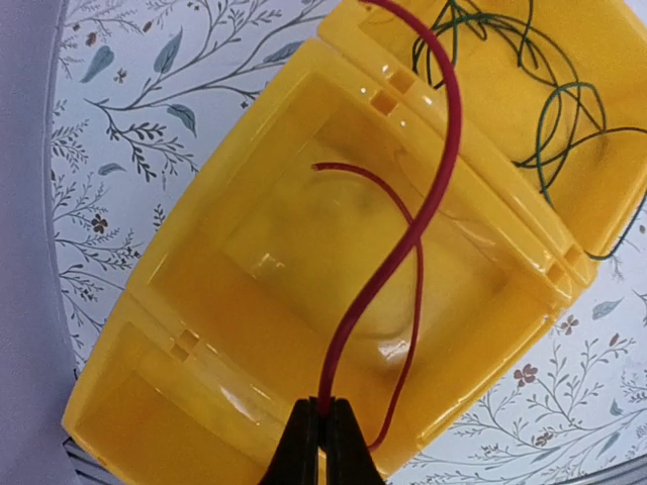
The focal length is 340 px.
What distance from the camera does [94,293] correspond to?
214 mm

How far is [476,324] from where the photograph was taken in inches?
7.13

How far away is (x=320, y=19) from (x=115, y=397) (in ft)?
0.858

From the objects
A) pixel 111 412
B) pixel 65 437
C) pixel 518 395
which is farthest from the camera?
pixel 65 437

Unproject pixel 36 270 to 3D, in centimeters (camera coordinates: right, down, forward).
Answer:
(-26.3, 3.0, 24.5)

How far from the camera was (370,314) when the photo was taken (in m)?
0.195

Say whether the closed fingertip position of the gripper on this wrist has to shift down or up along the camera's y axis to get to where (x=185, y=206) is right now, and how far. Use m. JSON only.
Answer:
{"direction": "up", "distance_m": 0.063}

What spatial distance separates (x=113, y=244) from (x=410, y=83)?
0.677 ft

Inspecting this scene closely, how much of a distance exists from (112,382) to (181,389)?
2.35 inches

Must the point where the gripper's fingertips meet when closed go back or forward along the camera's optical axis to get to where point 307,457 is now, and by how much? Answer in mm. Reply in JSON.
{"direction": "back", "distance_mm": 30}

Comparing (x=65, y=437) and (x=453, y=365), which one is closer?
(x=453, y=365)

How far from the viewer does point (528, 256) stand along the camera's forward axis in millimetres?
108

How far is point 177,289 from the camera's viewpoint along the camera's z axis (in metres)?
0.128

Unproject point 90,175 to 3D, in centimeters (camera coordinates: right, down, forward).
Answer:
(-15.9, -4.3, 20.0)

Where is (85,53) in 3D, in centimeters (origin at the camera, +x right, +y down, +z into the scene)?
(-17.1, -13.5, 18.6)

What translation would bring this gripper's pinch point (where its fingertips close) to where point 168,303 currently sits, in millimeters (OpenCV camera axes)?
(-58, -27, 28)

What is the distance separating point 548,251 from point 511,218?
0.068 feet

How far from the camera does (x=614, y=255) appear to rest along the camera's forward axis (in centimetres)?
17.8

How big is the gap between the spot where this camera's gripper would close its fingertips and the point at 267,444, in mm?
163

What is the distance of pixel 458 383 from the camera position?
6.34 inches

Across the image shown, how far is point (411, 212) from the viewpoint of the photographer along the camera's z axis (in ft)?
0.601

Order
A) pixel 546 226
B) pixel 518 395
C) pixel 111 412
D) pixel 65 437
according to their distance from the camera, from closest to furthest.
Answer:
pixel 546 226 → pixel 111 412 → pixel 518 395 → pixel 65 437

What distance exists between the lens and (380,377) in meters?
0.200

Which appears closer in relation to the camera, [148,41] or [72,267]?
[148,41]

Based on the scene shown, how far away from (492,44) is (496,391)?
0.223 m

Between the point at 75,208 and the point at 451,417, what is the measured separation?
0.905 ft

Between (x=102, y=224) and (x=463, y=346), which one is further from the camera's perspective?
(x=102, y=224)
